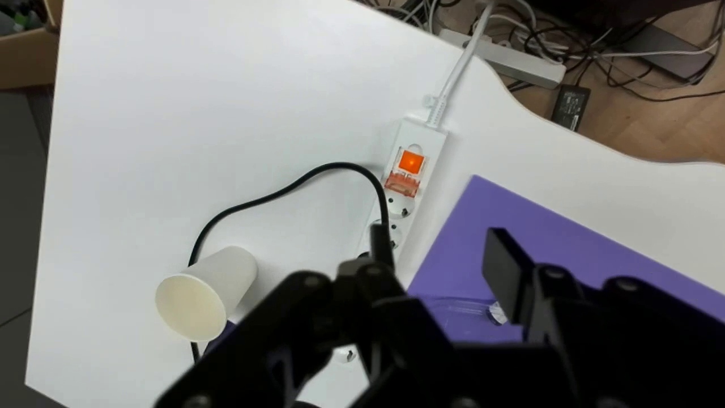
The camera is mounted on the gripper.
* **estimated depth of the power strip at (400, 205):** 458 mm
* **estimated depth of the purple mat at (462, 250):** 488 mm
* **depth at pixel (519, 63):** 1026 mm
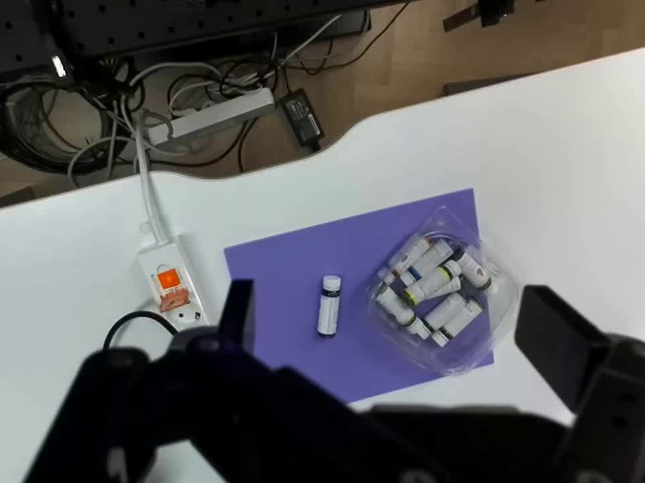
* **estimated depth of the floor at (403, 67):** 1343 mm
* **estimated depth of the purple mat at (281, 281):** 627 mm
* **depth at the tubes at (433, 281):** 636 mm
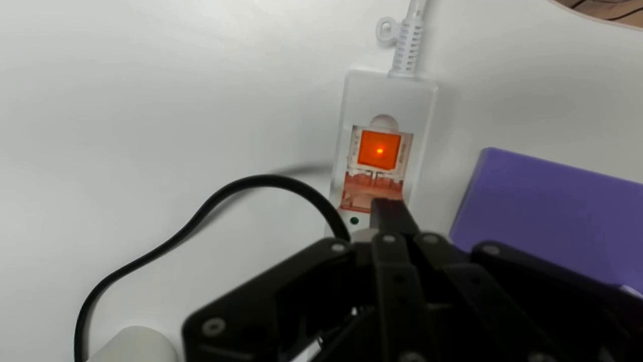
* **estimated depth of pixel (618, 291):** 102 mm
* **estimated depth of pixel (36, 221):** 304 mm
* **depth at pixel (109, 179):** 280 mm
